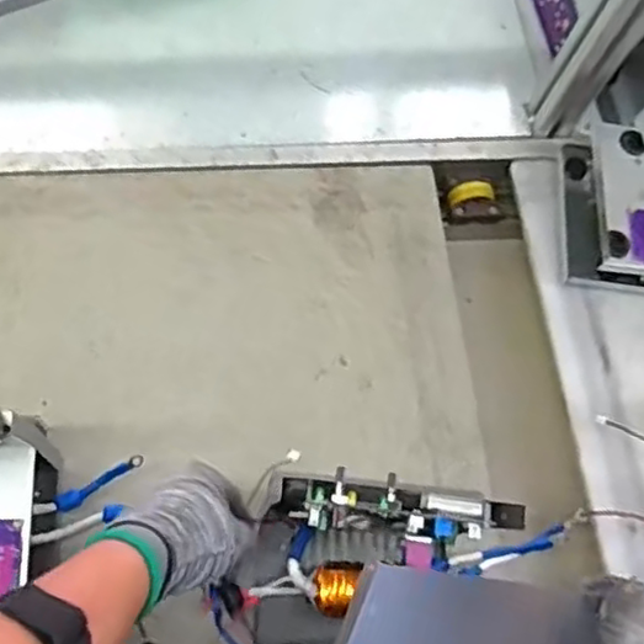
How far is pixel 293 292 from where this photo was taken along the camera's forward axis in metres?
0.720

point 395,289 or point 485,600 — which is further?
point 395,289

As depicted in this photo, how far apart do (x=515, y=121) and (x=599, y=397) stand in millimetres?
303

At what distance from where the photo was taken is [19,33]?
0.774 meters

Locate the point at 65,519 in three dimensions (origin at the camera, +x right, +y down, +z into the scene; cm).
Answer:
(-19.9, 15.2, 57.7)

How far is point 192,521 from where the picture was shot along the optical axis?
0.469 metres

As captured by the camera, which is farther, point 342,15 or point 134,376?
point 342,15

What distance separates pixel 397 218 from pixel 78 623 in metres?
0.504

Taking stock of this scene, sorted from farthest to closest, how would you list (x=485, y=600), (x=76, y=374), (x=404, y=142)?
(x=404, y=142)
(x=76, y=374)
(x=485, y=600)

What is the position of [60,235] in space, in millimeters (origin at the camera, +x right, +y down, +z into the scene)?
(-243, -80, 693)

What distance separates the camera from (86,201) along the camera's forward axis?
71.4 cm

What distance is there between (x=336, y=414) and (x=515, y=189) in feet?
0.999

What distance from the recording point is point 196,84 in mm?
791

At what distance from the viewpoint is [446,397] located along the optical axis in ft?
2.306

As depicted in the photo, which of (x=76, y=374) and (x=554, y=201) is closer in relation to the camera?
(x=76, y=374)

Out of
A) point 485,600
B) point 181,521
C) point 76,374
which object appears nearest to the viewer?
point 485,600

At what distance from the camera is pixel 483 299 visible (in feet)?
2.700

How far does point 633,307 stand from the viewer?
0.776 metres

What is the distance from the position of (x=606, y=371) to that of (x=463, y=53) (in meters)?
0.375

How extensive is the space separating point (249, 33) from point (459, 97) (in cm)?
23.5

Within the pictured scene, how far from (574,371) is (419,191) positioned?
225mm

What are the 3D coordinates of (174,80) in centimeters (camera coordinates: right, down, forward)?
(-15.5, -25.2, 79.0)

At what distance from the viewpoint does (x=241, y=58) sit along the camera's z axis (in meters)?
0.809
